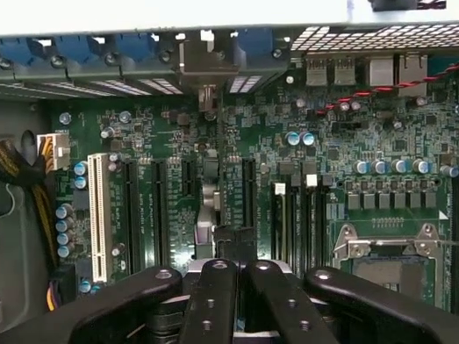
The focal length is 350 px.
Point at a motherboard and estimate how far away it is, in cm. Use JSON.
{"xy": [342, 186], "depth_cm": 23.6}
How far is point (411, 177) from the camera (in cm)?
23.5
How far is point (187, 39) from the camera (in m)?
0.126
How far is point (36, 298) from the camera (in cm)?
22.7
